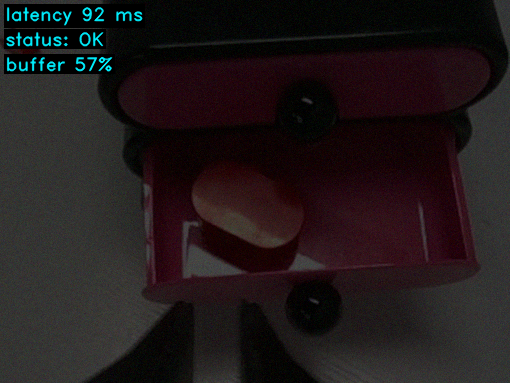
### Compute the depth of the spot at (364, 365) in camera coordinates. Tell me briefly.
0.40 m or so.

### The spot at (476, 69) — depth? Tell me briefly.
I'd say 0.30 m.

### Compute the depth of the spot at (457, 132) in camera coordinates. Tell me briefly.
0.35 m, roughly.

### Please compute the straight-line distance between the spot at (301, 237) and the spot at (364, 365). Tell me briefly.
Roughly 0.10 m in a straight line.

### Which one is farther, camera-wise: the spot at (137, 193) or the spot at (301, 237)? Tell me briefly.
That's the spot at (137, 193).

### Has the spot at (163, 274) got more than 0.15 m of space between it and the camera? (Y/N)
Y

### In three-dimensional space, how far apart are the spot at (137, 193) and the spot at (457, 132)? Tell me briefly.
Around 0.23 m, point to point.

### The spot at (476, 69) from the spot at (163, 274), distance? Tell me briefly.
They're about 0.19 m apart.

